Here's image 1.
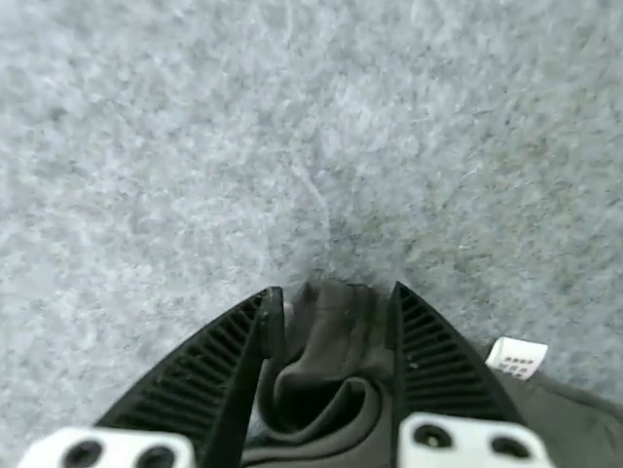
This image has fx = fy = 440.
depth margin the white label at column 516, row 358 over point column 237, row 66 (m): 0.033
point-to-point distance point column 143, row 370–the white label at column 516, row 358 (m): 0.118
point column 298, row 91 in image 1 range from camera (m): 0.112
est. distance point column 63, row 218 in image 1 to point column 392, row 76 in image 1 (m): 0.094
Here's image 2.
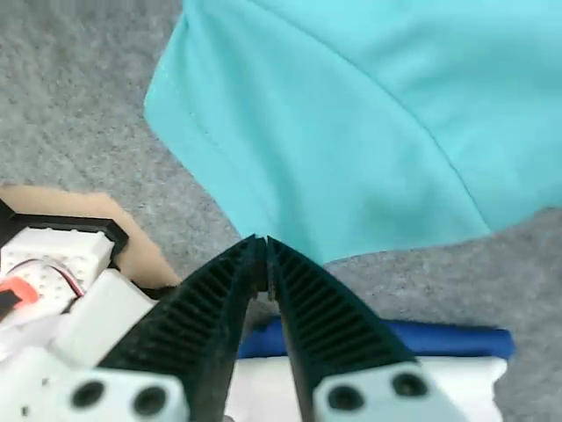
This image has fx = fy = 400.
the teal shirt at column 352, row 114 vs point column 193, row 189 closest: teal shirt at column 352, row 114
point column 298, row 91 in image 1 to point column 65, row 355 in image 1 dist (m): 0.104
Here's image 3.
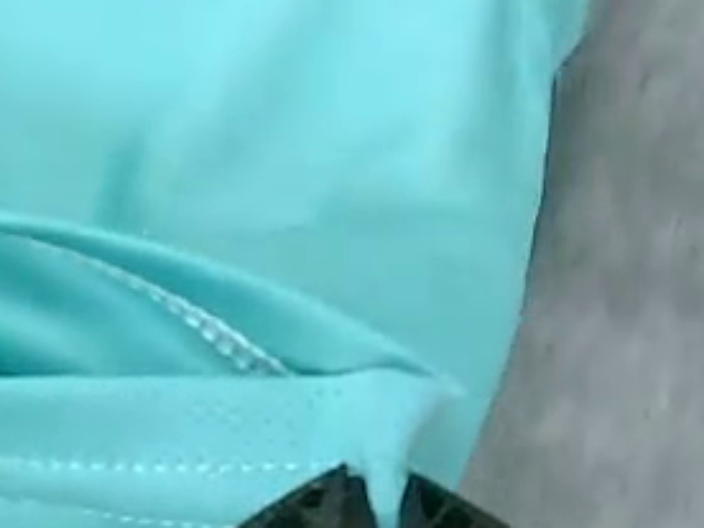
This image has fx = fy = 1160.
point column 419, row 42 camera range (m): 0.256
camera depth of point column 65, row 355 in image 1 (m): 0.134
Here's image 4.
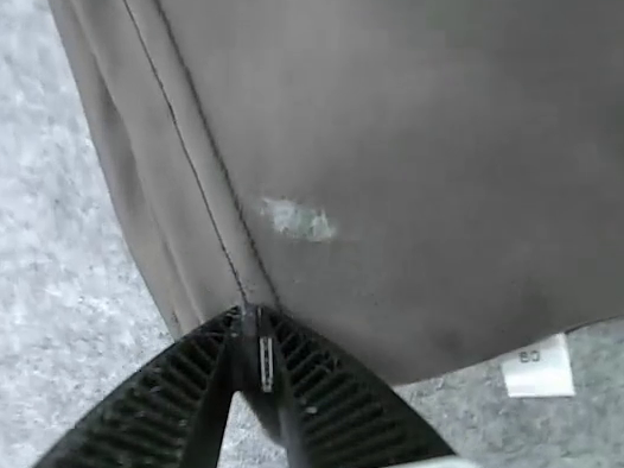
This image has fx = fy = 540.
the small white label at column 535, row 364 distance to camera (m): 0.150
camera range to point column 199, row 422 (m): 0.093
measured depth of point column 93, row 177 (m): 0.130
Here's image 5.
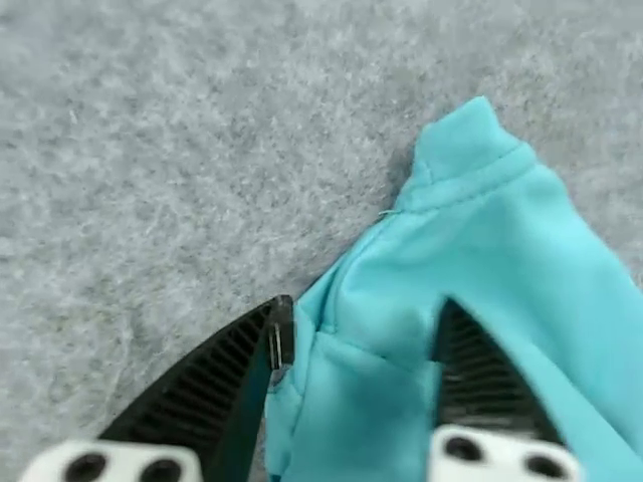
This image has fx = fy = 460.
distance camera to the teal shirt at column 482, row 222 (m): 0.135
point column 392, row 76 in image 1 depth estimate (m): 0.112
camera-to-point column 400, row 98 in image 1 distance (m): 0.114
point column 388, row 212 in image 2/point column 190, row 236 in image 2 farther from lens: point column 190, row 236 in image 2
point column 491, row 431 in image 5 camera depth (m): 0.079
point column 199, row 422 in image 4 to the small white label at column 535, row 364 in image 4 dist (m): 0.098
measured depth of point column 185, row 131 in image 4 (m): 0.123
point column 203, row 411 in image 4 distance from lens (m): 0.095
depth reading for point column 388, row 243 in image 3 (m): 0.250
